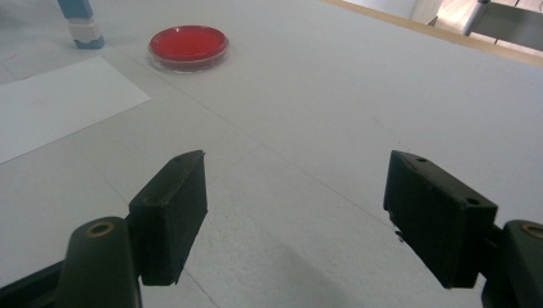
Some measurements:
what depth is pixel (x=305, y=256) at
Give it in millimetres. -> 143
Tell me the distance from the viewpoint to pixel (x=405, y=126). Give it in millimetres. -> 222
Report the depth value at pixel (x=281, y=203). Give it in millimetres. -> 166
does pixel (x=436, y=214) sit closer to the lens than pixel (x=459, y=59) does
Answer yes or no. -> yes
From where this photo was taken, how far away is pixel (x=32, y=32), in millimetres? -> 312
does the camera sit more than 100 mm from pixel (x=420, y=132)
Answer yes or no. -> yes
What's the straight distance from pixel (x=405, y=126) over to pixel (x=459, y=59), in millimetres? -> 158
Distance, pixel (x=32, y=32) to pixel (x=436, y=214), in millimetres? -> 421
